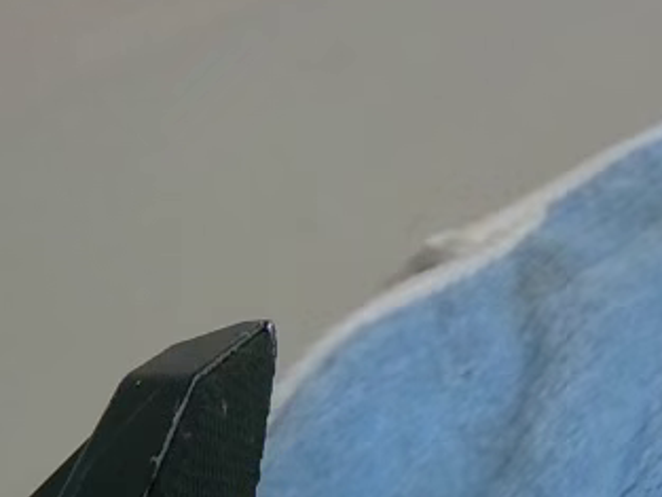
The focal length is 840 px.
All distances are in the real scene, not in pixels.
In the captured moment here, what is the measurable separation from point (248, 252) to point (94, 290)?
0.050 m

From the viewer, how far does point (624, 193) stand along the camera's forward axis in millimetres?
258

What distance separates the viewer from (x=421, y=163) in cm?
30.9

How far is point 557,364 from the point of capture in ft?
0.666

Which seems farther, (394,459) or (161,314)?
(161,314)

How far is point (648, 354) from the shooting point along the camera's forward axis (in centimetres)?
20.4

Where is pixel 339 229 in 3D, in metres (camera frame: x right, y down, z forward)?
(0.003, -0.006, 0.283)

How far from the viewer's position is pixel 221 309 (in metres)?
0.259

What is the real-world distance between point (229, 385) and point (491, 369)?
12.8cm

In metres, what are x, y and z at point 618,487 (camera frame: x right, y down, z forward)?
(0.064, 0.053, 0.179)

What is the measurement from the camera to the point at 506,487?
17.8cm

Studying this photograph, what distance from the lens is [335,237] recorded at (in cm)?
27.9

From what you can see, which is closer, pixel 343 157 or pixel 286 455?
pixel 286 455

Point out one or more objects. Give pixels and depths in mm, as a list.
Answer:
- towel (601, 381): 197 mm

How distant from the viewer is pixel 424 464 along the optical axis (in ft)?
0.613

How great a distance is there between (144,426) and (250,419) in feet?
0.077

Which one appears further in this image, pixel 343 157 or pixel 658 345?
pixel 343 157

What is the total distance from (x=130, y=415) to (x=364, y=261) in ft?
0.635
